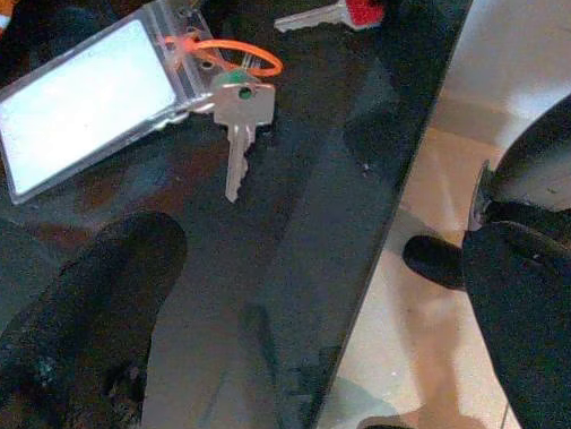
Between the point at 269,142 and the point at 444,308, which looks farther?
the point at 444,308

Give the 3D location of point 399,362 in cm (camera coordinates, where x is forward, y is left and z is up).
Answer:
(77.2, -18.8, -24.5)

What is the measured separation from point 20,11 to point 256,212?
16.1 centimetres

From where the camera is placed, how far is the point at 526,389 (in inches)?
3.02

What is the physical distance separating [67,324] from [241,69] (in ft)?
0.446

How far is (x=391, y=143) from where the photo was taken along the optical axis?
0.195 meters

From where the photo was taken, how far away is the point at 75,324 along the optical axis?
62mm

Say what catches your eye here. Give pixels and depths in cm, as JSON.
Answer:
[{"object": "silver key", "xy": [241, 136], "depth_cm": 18.3}]

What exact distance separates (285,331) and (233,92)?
93 mm

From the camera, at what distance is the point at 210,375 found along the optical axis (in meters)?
0.173

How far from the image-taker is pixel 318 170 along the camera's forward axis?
7.61 inches

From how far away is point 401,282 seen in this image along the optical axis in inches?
32.49

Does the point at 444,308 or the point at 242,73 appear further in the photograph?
the point at 444,308

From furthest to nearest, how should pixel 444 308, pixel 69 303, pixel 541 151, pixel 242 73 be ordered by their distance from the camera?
pixel 444 308, pixel 541 151, pixel 242 73, pixel 69 303

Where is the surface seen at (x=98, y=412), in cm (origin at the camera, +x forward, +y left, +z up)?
(6.5, 2.6, -2.8)

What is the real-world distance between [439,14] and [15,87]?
0.634ft

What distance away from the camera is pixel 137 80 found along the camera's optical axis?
7.27 inches

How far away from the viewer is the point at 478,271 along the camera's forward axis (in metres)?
0.096
